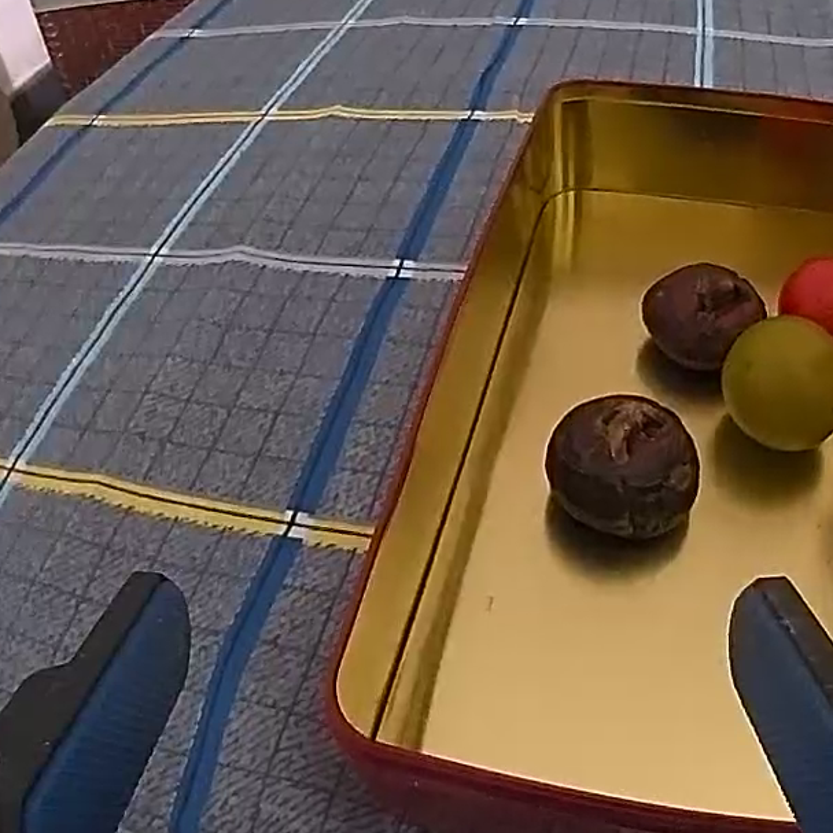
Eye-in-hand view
Suppose the camera faces due south. Is the green fruit located at (x=782, y=378) on the west or east side of the dark wrinkled fruit located at (x=623, y=471)? Answer: west
Moving from the green fruit located at (x=782, y=378) to the dark wrinkled fruit located at (x=623, y=471), does the horizontal pixel coordinate increase? Answer: no
